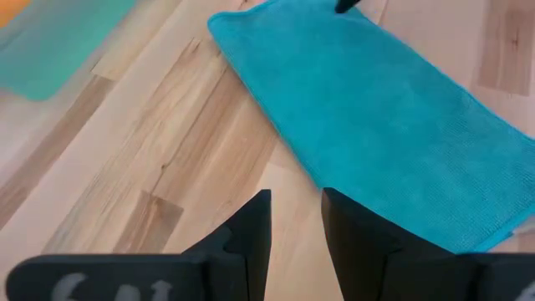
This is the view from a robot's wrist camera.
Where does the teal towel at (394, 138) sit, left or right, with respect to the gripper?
For the teal towel at (394, 138), it's right.

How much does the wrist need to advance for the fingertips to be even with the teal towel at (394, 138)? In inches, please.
Estimated 4.2 inches.

